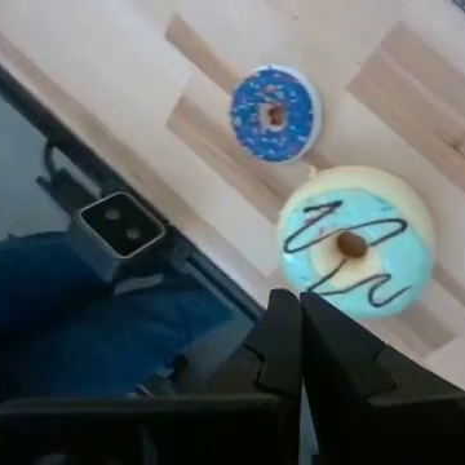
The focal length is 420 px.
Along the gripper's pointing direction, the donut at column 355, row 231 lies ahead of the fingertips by 9.5 centimeters.
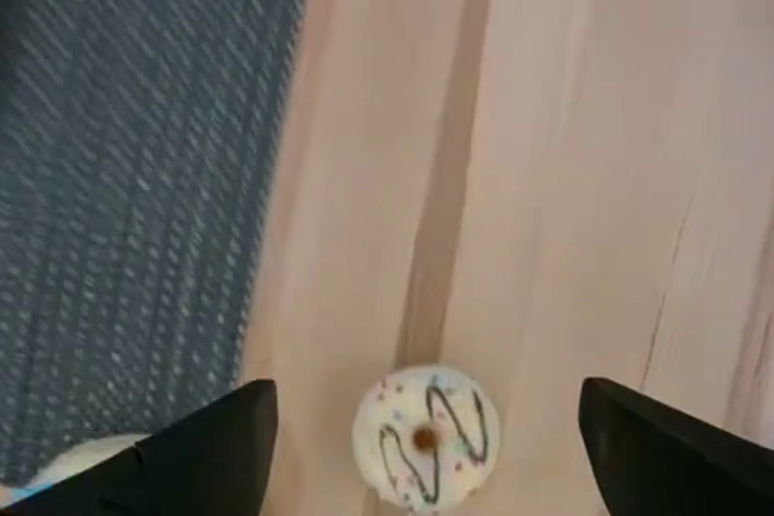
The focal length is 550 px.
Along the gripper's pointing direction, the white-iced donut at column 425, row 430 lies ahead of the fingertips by 6.1 centimeters.
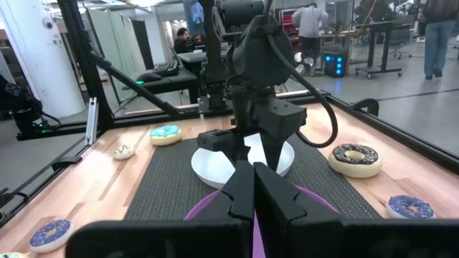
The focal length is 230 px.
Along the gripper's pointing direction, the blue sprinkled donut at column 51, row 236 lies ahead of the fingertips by 14.5 centimeters.
